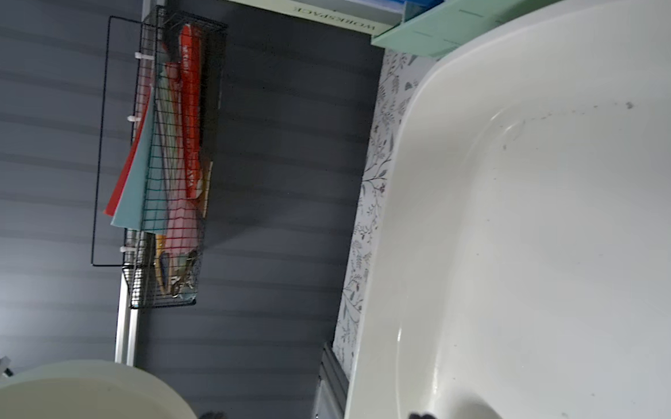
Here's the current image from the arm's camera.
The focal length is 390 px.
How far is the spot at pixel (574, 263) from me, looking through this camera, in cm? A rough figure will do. 28 centimetres
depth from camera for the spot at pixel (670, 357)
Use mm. 220 millimetres
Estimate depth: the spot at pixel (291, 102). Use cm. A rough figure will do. 69 centimetres
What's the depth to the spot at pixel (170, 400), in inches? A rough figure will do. 5 inches
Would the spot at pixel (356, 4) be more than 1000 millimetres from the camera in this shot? no
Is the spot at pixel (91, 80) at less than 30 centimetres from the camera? no
